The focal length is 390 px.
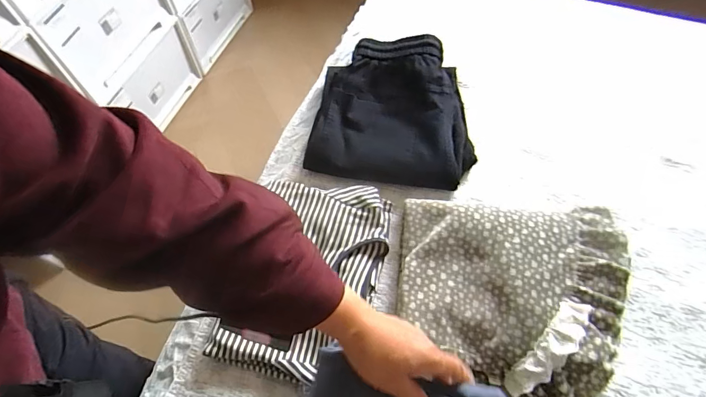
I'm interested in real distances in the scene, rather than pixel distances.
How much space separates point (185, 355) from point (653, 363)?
656mm

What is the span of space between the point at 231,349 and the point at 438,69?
1.897ft

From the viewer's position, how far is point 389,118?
2.297 feet

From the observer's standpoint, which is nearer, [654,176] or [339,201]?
[339,201]

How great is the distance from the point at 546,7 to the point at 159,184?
1.00 meters

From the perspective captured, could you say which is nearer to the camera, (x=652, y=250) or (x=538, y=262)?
(x=538, y=262)

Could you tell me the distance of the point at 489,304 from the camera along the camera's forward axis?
0.54m

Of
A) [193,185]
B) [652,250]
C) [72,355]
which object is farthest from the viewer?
[652,250]

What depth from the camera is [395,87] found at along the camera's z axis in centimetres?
72.1

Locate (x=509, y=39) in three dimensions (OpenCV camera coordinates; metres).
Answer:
(0.350, -0.358, 0.917)

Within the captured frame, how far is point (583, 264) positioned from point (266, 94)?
133.4 cm

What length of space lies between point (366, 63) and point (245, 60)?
3.512 ft

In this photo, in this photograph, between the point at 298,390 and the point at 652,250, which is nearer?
the point at 298,390

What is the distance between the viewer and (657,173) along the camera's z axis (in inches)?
27.93

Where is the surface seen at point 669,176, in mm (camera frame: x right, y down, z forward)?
(536, -36, 709)

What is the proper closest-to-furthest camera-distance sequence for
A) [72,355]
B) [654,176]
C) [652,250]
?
[72,355]
[652,250]
[654,176]

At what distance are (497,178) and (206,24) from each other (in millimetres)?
1304

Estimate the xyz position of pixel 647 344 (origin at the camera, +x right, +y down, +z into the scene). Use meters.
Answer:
(0.409, 0.204, 0.575)

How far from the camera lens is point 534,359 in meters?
0.50

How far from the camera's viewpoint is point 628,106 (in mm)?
786

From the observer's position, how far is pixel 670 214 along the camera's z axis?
66.9cm

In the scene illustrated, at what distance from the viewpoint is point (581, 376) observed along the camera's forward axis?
19.27 inches
